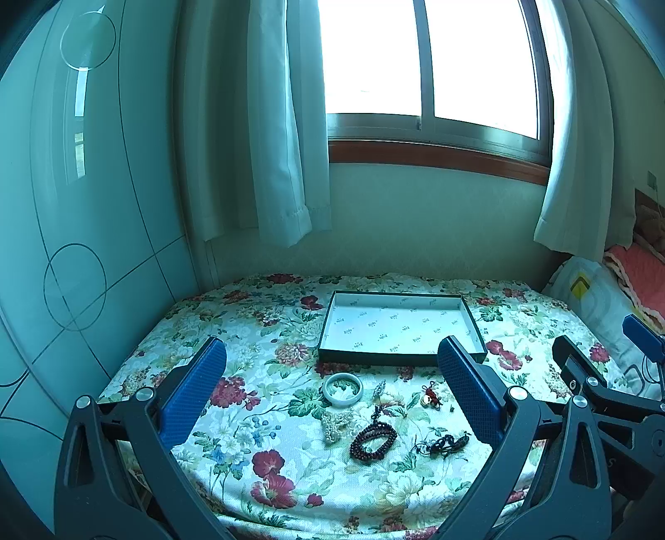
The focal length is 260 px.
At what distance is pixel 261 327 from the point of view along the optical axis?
0.57 metres

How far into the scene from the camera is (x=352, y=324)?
0.57m

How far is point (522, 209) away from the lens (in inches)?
28.11

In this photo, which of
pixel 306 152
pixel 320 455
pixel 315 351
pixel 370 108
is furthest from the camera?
pixel 370 108

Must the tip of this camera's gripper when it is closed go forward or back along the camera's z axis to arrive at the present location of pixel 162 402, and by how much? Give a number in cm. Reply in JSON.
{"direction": "back", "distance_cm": 6.5}

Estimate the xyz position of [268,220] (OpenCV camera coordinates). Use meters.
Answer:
(-0.158, -0.117, 0.610)

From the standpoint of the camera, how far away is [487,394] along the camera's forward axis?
0.07m

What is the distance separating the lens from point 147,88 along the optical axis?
46.6cm

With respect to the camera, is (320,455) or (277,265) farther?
(277,265)

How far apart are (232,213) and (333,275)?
398mm

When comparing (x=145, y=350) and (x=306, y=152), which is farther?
(x=306, y=152)

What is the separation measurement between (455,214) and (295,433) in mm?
762

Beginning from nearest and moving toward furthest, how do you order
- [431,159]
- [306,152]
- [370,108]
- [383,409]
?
[383,409], [306,152], [431,159], [370,108]

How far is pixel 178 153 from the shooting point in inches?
26.70

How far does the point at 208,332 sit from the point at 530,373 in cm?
72.5

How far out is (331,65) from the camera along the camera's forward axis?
700 millimetres

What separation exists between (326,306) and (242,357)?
26.8 centimetres

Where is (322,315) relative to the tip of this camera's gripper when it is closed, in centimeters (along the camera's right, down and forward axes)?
(-2.4, 7.9, 47.9)

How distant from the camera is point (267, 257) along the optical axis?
87.7cm

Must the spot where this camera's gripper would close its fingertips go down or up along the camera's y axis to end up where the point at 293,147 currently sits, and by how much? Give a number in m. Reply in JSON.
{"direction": "up", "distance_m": 0.330}

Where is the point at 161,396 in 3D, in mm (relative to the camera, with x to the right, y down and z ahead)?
(-62, 46, 69)

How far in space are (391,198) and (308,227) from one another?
0.28 m

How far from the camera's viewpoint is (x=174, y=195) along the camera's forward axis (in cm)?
71.5

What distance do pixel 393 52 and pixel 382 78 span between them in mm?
121

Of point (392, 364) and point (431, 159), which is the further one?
point (431, 159)

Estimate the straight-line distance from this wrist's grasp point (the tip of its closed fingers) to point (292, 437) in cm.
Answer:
29.9

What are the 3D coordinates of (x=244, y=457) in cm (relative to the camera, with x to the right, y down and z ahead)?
(-12.9, 27.7, 28.2)
